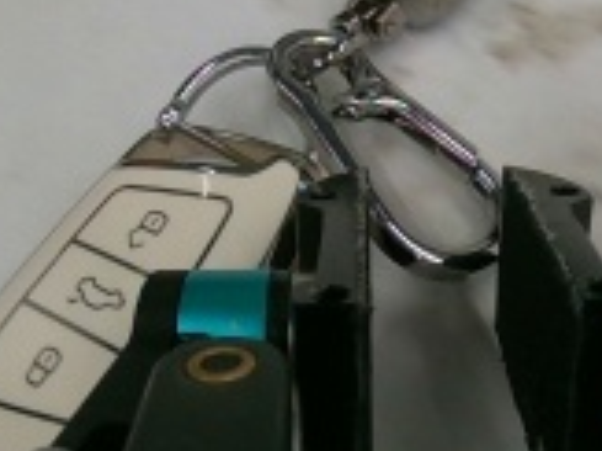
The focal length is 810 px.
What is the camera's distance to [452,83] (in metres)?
0.127

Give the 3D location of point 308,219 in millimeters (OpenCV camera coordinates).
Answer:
(1, -1, 97)

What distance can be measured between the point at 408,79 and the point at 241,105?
28 millimetres

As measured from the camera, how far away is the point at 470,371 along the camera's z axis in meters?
0.106

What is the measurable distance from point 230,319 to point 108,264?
30 mm

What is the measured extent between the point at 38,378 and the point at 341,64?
0.067 m

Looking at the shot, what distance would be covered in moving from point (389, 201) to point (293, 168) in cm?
1.8

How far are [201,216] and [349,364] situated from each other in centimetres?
3.7

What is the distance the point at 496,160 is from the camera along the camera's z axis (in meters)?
0.119

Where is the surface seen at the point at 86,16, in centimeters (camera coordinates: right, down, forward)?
(-3.8, -3.8, 15.2)

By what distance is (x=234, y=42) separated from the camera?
0.463 feet

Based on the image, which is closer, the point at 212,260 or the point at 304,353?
the point at 304,353

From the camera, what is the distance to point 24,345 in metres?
0.103

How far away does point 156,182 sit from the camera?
0.366 feet

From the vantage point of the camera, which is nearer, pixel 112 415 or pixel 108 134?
pixel 112 415

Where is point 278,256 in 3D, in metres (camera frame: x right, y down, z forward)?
(-0.003, 0.004, 0.104)

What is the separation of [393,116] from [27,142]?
0.208ft

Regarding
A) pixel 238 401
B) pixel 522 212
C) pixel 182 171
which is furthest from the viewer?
pixel 182 171

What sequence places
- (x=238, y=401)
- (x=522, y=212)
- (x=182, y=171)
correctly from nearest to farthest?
(x=238, y=401), (x=522, y=212), (x=182, y=171)

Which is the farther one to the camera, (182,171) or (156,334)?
(182,171)

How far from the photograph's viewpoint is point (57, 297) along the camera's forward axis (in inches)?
4.15

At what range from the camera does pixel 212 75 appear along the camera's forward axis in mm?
138

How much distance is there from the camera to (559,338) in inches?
3.06
